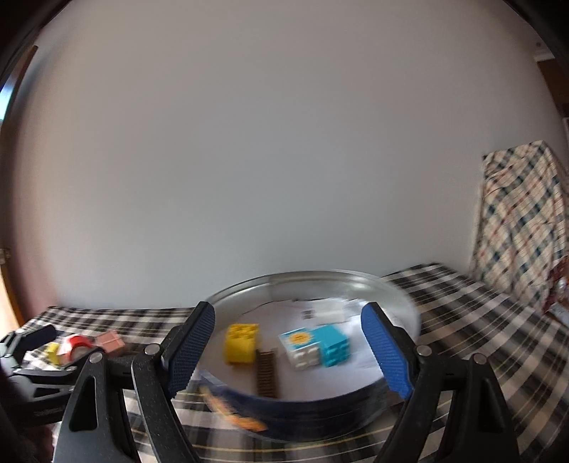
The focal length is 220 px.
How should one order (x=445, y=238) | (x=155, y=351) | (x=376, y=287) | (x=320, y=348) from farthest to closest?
(x=445, y=238), (x=376, y=287), (x=320, y=348), (x=155, y=351)

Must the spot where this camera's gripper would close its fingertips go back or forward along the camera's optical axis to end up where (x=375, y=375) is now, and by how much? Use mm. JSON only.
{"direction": "forward", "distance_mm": 54}

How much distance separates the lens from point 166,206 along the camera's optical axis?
37.3 centimetres

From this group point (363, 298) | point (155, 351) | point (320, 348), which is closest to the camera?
point (155, 351)

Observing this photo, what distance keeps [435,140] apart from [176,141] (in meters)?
0.581

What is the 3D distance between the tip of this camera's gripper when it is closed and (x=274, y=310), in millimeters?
224

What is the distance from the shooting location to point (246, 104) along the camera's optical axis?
347 mm

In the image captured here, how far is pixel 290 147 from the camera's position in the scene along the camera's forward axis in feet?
1.232

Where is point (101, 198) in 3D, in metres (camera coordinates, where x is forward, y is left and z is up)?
(0.350, 0.412, 0.106)

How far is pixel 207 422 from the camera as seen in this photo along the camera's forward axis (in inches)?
5.78

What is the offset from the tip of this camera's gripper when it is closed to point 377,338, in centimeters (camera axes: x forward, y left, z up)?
(-4.2, -4.0, -0.6)

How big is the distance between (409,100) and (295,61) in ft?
0.907

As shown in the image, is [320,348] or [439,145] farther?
[439,145]

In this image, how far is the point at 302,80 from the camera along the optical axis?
0.344 meters

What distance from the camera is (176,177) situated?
364mm

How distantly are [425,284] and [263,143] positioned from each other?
416 millimetres

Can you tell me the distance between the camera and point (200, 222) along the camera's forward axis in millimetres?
386

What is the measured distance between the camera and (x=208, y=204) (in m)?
0.382

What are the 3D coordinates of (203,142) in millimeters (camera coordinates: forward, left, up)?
(356, 154, 193)

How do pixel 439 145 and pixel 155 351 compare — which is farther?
pixel 439 145

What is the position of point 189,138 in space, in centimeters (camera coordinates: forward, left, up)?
(35.1, 18.6, 20.5)

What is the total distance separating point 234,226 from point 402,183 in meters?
0.362

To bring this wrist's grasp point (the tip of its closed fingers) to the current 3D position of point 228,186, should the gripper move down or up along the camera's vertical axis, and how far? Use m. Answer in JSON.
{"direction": "up", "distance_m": 0.145}

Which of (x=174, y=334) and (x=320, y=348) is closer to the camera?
(x=174, y=334)

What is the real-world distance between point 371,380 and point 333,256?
273mm

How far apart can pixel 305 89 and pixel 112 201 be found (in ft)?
1.521

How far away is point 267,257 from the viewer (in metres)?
0.412
